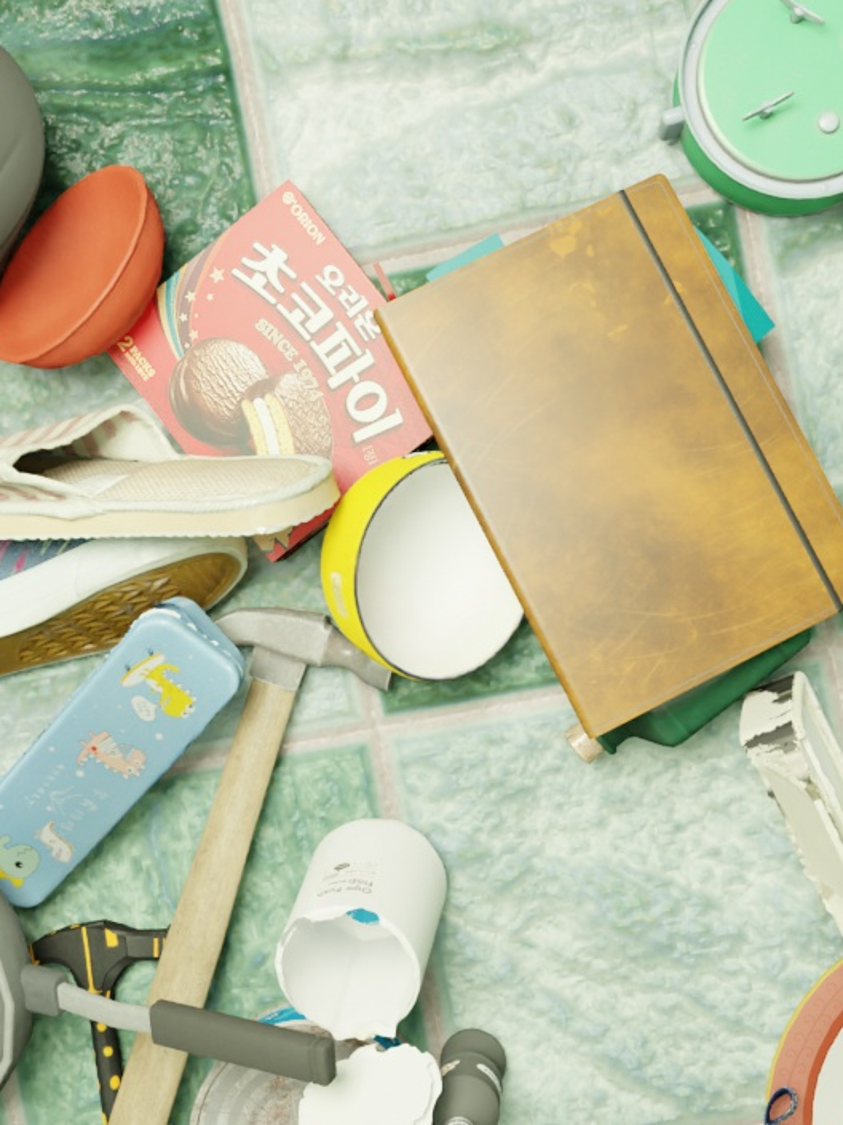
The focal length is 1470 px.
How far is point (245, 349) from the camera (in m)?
0.771
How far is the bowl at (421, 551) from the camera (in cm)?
76.0
